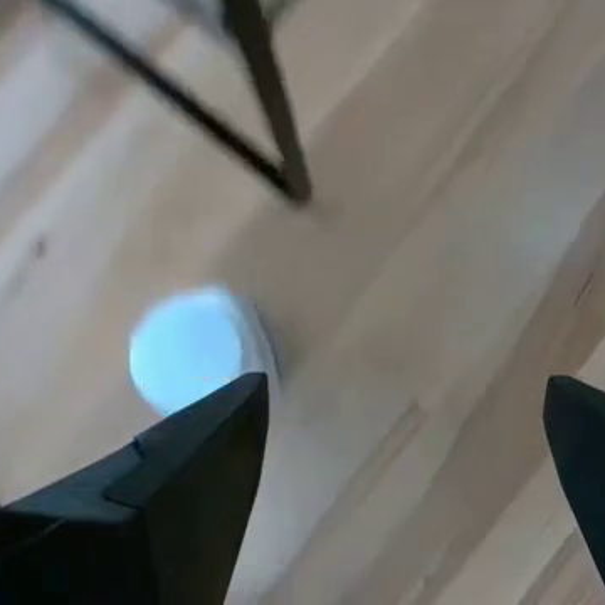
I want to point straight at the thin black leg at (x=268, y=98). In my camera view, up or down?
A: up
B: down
A
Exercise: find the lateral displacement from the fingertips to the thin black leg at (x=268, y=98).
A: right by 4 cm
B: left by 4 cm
B
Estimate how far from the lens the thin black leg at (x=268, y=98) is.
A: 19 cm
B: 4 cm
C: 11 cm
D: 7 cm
A
